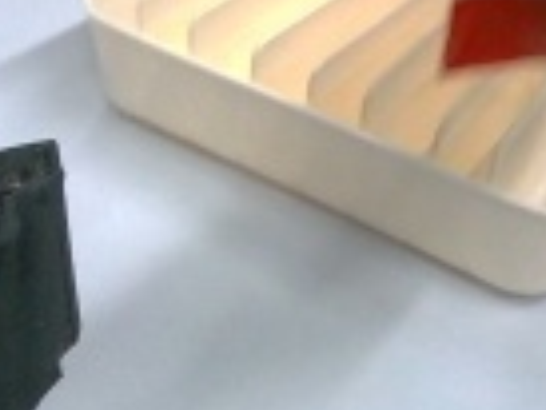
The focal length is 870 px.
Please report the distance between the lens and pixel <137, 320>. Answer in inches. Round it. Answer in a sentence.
It's 12 in away.
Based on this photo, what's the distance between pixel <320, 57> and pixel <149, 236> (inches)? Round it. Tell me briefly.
Roughly 4 in.
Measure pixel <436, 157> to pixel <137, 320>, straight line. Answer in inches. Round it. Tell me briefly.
About 4 in.
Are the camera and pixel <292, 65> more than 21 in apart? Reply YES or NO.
NO.
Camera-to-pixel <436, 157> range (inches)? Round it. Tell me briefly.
Looks like 11 in.
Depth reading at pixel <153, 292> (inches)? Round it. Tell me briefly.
Roughly 12 in from the viewpoint.
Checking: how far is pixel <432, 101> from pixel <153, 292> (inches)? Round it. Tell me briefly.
Straight line: 5 in.
